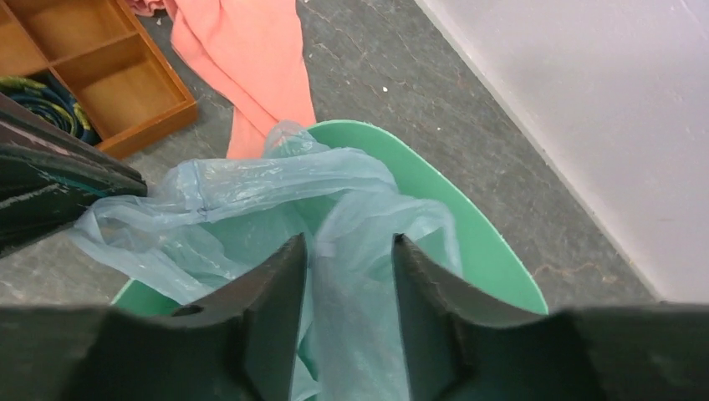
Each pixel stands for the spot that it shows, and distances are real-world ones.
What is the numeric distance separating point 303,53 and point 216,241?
0.381 m

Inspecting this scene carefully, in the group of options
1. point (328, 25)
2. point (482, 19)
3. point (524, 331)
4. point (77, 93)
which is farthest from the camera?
point (482, 19)

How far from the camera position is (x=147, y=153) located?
1.262 ft

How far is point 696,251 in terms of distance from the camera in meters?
0.565

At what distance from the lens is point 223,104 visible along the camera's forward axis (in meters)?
0.421

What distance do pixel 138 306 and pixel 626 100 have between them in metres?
0.594

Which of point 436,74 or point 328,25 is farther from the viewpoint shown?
point 436,74

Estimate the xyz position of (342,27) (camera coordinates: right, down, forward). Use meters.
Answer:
(-0.014, -0.239, 0.496)

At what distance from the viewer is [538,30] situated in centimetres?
49.2

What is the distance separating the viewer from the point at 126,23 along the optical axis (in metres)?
0.380

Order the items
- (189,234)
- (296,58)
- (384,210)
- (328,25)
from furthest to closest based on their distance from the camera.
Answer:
(328,25) → (296,58) → (384,210) → (189,234)

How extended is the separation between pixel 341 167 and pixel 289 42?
13.59 inches

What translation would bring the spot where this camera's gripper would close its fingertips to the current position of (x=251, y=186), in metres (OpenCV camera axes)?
(-0.041, -0.023, 0.001)

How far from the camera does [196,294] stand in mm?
134

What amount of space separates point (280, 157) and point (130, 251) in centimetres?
7.1

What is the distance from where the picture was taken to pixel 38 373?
0.030 m

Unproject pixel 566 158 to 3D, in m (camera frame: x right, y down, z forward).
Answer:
(0.357, -0.073, 0.600)

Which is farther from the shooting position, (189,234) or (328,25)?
(328,25)

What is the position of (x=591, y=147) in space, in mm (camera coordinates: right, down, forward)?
(373, -85, 561)

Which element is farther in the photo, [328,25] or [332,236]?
[328,25]

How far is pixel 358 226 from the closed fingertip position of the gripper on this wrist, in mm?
13

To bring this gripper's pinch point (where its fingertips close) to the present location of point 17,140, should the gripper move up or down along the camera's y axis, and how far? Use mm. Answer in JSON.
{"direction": "up", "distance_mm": 34}

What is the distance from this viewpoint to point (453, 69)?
55.7 centimetres

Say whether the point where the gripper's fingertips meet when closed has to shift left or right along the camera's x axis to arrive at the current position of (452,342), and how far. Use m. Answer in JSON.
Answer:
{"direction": "right", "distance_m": 0.018}

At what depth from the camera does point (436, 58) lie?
54.8cm

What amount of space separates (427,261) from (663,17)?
489mm

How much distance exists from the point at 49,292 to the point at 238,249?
0.994 ft
